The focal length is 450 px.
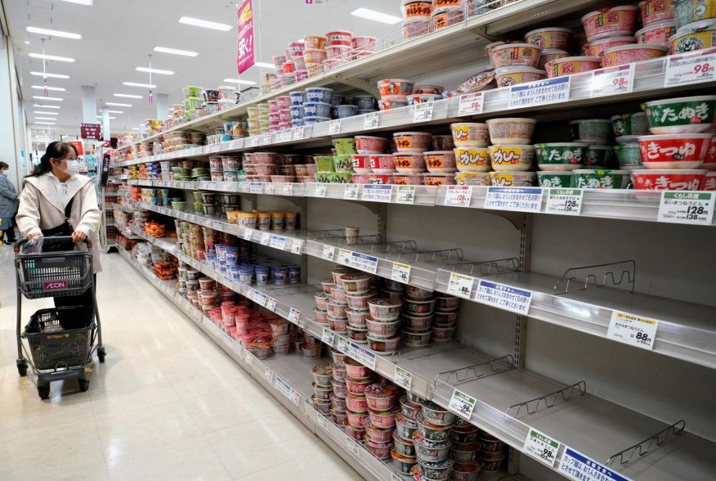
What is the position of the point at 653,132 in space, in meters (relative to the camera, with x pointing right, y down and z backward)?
(0.65, -0.23, -0.98)

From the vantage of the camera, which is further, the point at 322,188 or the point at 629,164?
the point at 322,188

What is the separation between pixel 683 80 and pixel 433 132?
123cm

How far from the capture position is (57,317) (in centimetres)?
319

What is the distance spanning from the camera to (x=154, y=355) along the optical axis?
3531 millimetres

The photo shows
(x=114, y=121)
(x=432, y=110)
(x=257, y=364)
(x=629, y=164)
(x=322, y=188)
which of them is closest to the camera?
(x=629, y=164)

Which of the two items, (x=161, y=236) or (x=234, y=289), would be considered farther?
(x=161, y=236)

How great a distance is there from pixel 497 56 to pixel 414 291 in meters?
1.01

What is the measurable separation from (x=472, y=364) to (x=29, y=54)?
13152 millimetres

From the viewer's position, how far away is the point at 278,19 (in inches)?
329

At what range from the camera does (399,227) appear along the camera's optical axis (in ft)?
7.94

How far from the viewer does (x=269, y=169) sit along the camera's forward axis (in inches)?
112

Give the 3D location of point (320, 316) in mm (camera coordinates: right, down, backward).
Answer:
(-192, 395, -2320)

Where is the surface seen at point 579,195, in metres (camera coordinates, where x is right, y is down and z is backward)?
(0.52, -0.10, -1.05)

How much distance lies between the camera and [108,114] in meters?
20.1

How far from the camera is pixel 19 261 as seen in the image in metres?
2.61

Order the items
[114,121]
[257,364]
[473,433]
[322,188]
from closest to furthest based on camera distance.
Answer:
[473,433] → [322,188] → [257,364] → [114,121]

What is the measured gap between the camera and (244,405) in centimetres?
273

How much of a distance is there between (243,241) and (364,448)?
2513 mm

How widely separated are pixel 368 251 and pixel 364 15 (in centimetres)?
728

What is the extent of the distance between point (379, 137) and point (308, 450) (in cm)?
157

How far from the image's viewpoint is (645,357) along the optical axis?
1411 millimetres
